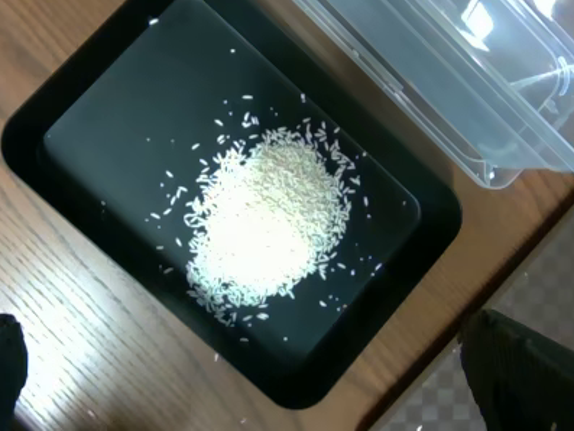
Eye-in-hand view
Question: Which image half, right or left, should the arm drop a lid in so it is on the other side from the part of the black tray near (187, 52)?
Answer: right

Question: Of left or right, which half of the picture contains the part of the black tray near (187, 52)?
Answer: left

